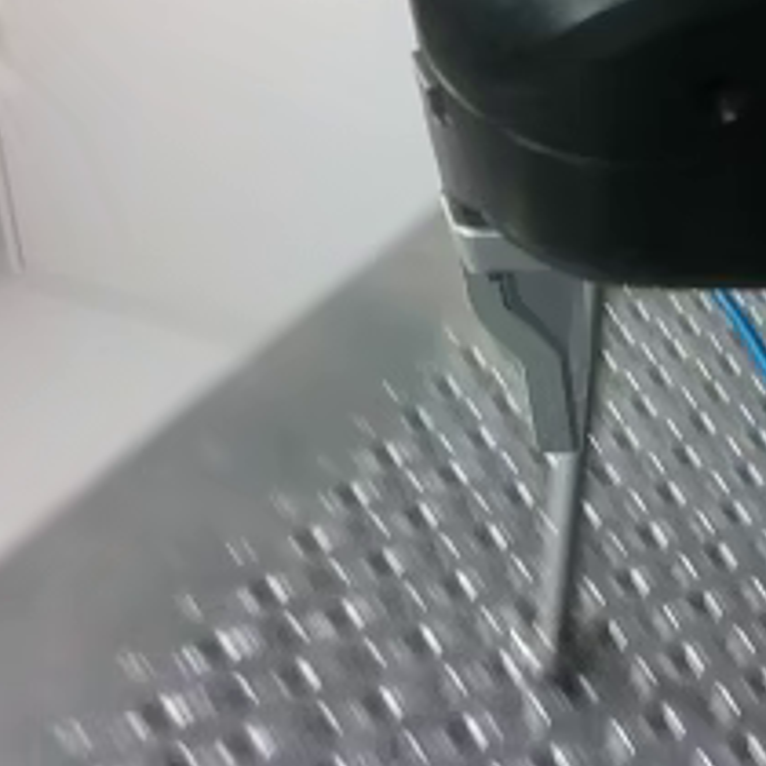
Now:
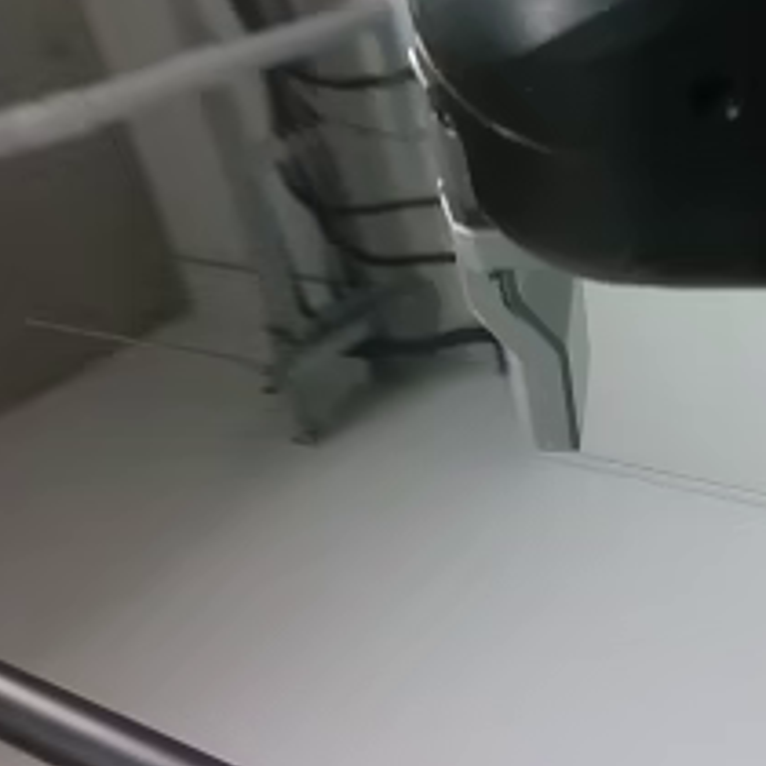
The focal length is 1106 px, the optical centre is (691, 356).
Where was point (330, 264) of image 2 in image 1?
out of view
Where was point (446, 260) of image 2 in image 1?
out of view
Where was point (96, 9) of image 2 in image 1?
out of view
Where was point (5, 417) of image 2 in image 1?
out of view
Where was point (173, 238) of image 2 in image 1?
out of view
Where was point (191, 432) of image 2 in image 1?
out of view
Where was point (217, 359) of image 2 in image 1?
out of view
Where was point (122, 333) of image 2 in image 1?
out of view
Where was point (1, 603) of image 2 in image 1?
out of view
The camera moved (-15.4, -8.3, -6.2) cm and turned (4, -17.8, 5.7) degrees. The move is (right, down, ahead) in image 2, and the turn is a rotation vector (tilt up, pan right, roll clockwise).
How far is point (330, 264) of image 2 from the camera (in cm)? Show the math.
In image 1: out of view, so can't triangulate
Depth by eye ≈ 203.4 cm
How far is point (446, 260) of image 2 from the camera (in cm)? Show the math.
In image 1: out of view, so can't triangulate
Depth by eye ≈ 201.7 cm
